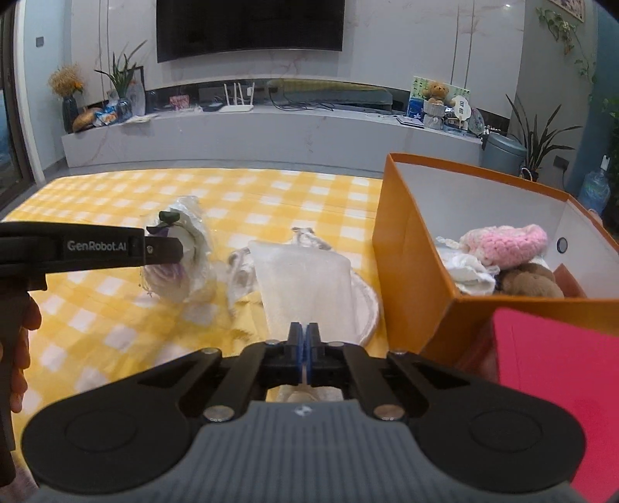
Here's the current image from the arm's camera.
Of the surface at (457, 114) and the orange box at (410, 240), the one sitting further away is the surface at (457, 114).
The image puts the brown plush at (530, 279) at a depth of 189 millimetres.
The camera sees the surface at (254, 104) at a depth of 1646 millimetres.
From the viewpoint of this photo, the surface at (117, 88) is 1504 millimetres away.
